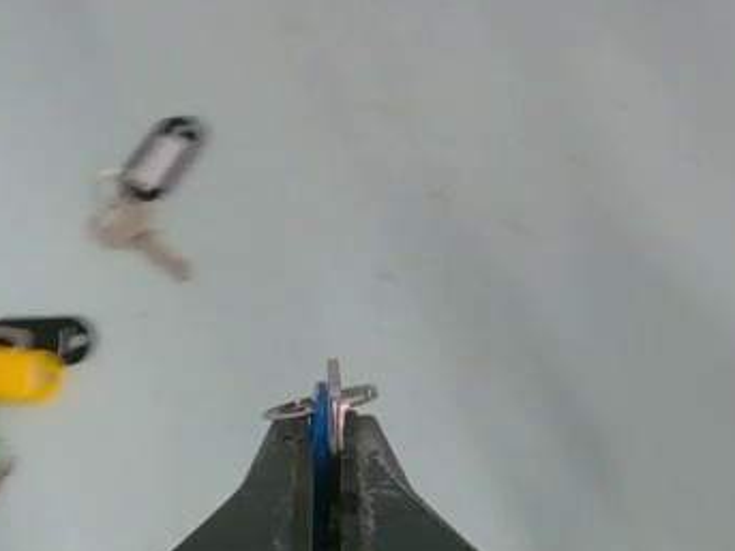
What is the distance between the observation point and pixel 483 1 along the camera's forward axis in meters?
0.477

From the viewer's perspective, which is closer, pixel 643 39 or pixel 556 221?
pixel 556 221

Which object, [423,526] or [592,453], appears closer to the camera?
[423,526]

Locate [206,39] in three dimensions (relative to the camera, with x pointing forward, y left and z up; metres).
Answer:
(0.457, 0.079, 0.115)

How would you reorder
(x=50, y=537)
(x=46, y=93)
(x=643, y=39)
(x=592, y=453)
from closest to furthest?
(x=50, y=537)
(x=592, y=453)
(x=46, y=93)
(x=643, y=39)

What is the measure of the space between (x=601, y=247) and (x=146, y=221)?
20.6 cm

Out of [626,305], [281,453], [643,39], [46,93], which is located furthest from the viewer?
[643,39]

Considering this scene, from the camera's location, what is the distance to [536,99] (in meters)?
0.455

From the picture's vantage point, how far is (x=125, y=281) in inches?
15.82

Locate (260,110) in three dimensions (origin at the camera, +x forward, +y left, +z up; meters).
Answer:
(0.443, 0.051, 0.078)

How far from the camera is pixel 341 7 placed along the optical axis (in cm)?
47.0

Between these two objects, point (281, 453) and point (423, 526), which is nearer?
point (423, 526)

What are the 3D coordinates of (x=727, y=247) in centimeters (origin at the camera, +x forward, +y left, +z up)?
(42.7, -16.5, 1.2)

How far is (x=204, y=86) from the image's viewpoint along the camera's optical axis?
44.6 cm

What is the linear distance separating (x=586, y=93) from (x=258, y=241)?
0.177 meters

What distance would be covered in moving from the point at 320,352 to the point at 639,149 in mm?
184

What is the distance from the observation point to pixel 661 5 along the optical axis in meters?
0.483

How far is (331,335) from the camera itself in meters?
0.398

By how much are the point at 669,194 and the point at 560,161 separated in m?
0.053

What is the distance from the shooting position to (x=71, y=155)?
0.426m

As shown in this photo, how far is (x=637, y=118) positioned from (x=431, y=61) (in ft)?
0.340

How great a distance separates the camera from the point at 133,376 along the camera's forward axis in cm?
38.4

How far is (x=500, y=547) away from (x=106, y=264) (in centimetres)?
20.7
